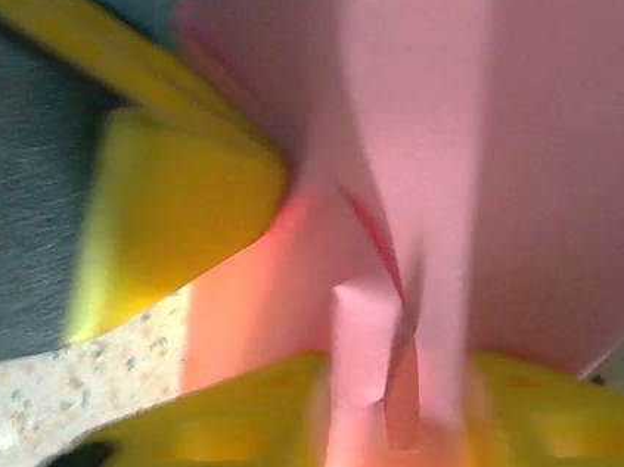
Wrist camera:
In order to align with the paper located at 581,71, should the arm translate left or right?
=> Right.
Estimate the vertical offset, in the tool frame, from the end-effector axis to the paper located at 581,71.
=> Up 0.047 m.
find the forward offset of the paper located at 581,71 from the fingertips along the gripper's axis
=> 0.014 m.
